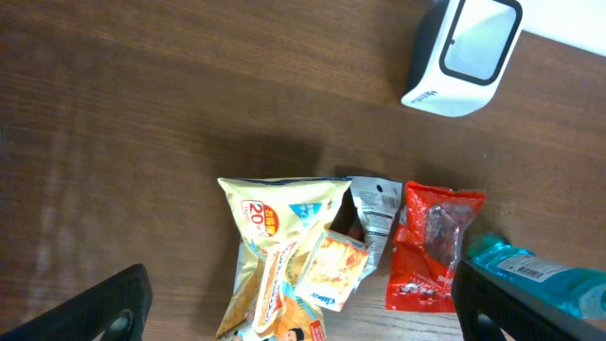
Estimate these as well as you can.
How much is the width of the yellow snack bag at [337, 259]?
Approx. 5.8cm
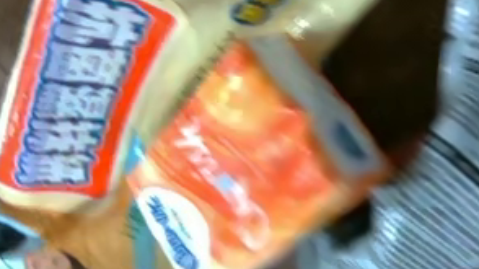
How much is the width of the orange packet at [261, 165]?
Approx. 4.9cm
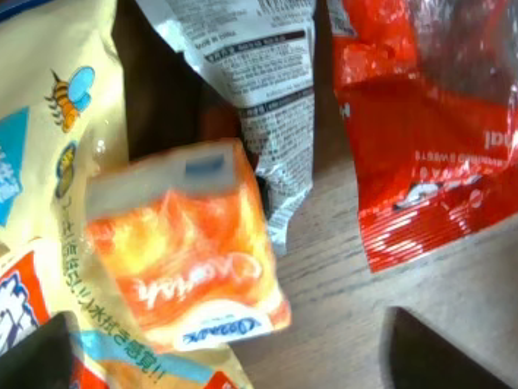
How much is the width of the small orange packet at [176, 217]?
Approx. 5.1cm
